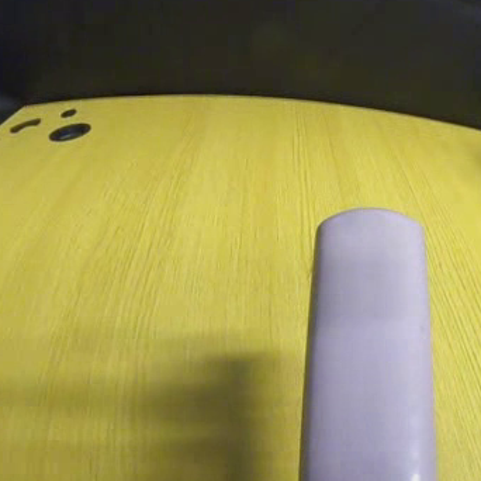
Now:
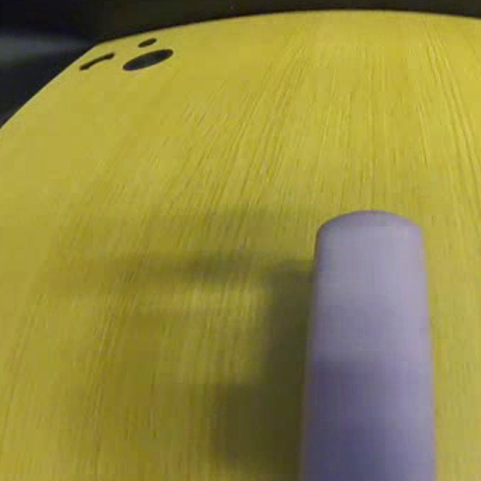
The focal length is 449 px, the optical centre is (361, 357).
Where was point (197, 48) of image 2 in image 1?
[112, 124]
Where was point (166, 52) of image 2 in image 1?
[85, 126]
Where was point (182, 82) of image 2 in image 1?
[100, 156]
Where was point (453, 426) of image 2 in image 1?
[295, 409]
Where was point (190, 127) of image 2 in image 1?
[107, 201]
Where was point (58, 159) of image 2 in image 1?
[0, 217]
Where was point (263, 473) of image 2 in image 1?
[170, 442]
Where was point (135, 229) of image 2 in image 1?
[70, 280]
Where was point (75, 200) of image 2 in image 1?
[19, 253]
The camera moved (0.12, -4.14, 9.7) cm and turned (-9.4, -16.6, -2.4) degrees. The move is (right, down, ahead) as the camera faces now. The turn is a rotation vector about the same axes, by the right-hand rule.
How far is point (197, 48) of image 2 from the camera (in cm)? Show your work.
In image 1: (112, 124)
Lens distortion: too large to triangulate
Depth by eye ≈ 34.4 cm
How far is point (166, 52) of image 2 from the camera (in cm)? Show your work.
In image 1: (85, 126)
Lens distortion: too large to triangulate
Depth by eye ≈ 34.7 cm
